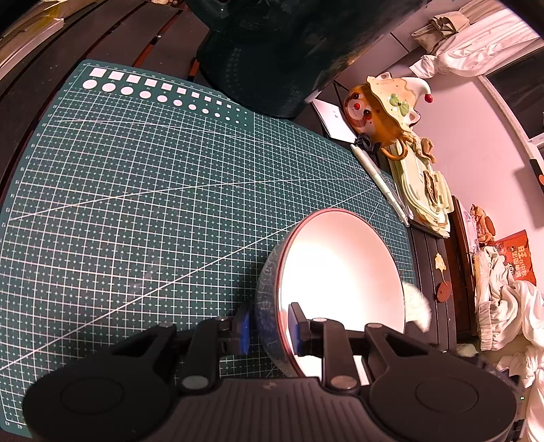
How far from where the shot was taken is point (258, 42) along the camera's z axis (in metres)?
0.169

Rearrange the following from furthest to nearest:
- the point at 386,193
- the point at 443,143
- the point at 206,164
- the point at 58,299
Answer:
the point at 443,143
the point at 386,193
the point at 206,164
the point at 58,299

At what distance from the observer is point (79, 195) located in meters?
0.141

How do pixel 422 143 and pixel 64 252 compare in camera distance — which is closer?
pixel 64 252

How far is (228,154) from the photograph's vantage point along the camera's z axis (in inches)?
8.84

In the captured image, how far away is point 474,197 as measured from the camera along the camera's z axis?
103.4 cm

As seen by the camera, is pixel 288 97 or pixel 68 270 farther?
pixel 288 97

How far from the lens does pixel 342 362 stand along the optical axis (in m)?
0.071

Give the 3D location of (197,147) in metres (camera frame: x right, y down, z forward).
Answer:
(-0.068, -0.091, 0.209)

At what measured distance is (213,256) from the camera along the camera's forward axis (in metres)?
0.188

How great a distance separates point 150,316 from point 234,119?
207 mm

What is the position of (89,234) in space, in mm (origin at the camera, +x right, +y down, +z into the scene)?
(-125, -9, 139)

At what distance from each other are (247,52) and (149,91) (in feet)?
0.338

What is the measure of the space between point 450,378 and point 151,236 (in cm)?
18.4

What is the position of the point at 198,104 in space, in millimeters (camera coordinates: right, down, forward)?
(-76, -148, 222)

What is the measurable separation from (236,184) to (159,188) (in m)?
0.070

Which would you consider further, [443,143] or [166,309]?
[443,143]

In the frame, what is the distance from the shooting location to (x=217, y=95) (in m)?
0.238

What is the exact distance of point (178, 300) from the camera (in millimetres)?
164

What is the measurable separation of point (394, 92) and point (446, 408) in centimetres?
40.3

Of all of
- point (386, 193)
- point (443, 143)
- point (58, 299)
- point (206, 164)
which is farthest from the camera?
point (443, 143)

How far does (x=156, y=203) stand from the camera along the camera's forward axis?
17.4 cm

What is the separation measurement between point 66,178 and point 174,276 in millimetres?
116
